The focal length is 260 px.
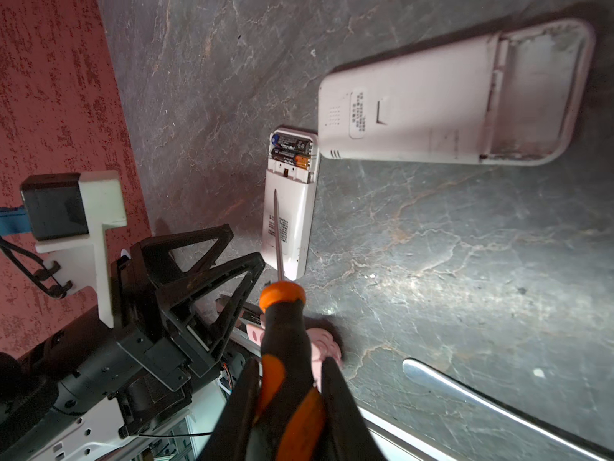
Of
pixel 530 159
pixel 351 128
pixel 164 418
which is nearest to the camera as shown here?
pixel 530 159

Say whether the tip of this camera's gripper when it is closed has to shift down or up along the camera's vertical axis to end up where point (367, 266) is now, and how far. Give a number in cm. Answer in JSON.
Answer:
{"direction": "up", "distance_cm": 2.2}

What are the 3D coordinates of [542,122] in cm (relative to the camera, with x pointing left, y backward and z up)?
(-10.1, -11.9, 4.4)

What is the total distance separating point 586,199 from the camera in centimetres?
12.6

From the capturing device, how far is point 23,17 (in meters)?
0.47

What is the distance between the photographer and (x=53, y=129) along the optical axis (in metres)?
0.50

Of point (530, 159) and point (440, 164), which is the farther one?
point (440, 164)

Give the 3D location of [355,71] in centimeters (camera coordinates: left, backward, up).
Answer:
(-3.0, -16.6, 9.5)

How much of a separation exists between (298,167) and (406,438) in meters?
0.23

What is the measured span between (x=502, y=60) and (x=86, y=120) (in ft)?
2.42

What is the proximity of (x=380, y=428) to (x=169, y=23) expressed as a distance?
0.50 metres

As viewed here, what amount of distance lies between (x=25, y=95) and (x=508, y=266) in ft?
2.60

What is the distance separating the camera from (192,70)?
31.7cm

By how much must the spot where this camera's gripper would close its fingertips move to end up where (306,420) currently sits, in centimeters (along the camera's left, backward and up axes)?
(-0.9, 2.7, 0.3)

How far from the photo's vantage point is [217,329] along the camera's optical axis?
0.19 meters

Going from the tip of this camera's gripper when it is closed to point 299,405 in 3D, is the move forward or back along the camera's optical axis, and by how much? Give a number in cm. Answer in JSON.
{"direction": "back", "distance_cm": 2.7}

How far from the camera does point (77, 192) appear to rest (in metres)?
0.14

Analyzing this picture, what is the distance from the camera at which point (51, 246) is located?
13.5cm

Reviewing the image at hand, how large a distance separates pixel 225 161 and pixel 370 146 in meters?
0.20

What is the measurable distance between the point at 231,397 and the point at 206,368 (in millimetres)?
137

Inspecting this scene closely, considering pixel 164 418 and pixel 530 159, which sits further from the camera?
pixel 164 418

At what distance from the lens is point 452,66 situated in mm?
132

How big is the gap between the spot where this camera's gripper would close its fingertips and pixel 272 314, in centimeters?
2.0

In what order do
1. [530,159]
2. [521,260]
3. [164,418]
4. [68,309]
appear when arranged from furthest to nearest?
[68,309] > [164,418] > [521,260] > [530,159]

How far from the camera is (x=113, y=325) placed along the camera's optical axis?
6.03 inches

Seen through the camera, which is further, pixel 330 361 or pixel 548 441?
pixel 548 441

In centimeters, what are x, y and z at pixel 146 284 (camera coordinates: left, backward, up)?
(11.4, -17.6, -3.5)
